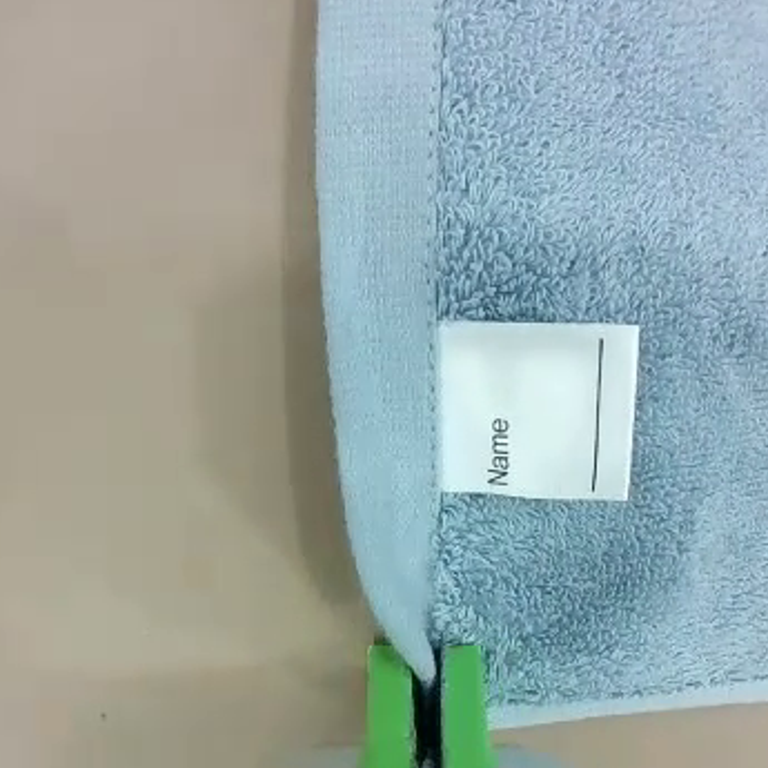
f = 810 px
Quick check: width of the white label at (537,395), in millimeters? 35 millimeters
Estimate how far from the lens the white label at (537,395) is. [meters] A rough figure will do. 0.14 meters
